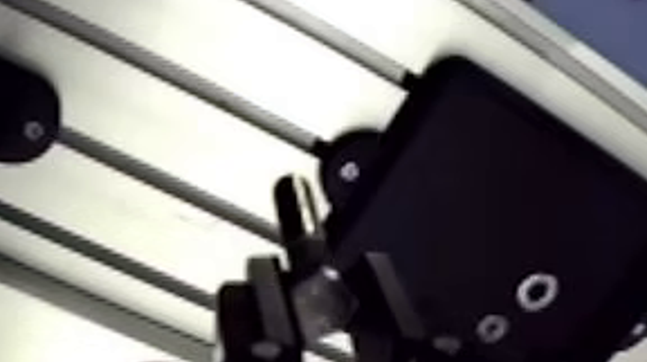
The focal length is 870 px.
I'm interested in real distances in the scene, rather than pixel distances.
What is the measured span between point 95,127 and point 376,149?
0.13m

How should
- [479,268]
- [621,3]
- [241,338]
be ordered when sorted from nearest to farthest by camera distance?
[241,338], [621,3], [479,268]

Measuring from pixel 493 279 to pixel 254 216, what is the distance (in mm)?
137

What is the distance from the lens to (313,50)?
0.40 m

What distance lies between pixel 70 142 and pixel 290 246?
0.24 metres

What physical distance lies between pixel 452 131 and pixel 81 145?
17.9cm

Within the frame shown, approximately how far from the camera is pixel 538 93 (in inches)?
16.81

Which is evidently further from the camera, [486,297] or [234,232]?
[486,297]

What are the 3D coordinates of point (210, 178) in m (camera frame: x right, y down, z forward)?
(-0.055, -0.001, 0.413)

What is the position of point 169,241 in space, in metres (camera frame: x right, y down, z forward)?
(-0.076, 0.030, 0.424)

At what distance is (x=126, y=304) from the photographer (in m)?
0.44

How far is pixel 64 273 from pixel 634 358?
1.169 feet

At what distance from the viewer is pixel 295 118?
0.41 meters

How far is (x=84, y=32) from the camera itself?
14.78 inches

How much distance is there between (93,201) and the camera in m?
0.41

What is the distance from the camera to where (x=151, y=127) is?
396 millimetres

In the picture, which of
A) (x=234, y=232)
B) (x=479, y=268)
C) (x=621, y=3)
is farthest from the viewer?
(x=479, y=268)

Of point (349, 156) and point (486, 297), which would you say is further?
point (486, 297)

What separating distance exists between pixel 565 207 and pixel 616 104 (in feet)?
0.20

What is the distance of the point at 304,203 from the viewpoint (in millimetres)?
202

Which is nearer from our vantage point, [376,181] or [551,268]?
[376,181]

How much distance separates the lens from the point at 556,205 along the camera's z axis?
454 millimetres

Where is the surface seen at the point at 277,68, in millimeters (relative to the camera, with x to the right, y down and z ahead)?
(-21, -52, 395)
